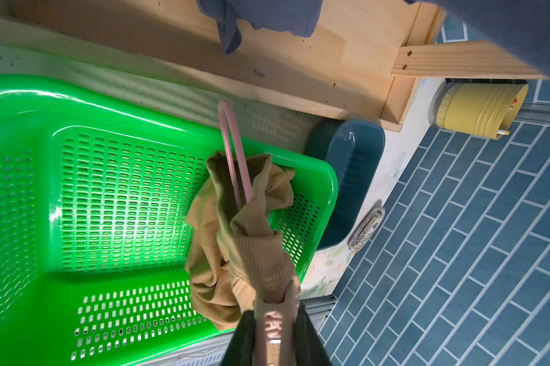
* **TCP lateral offset to the green basket at (98, 172):** 19cm to the left
* **the green basket at (98, 172) forward offset from fingertips along the tool axis:** 15cm
